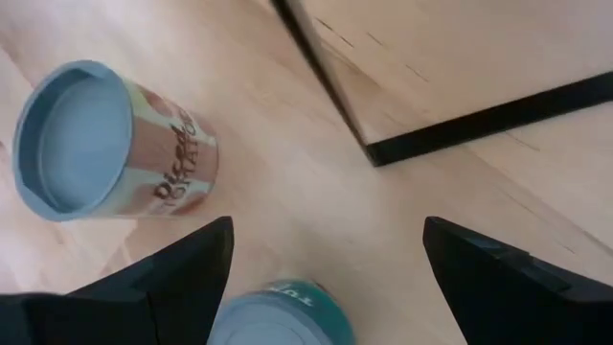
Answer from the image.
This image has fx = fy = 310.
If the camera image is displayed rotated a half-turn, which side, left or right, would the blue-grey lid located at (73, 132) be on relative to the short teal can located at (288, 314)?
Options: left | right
right
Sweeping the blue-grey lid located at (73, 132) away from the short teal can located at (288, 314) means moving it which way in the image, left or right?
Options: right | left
left
